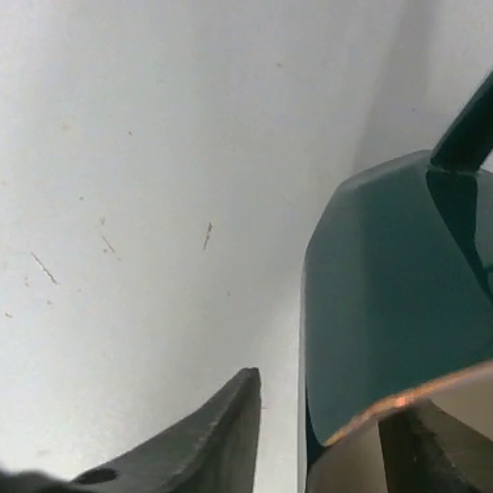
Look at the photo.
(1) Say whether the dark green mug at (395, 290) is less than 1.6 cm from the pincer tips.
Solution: No.
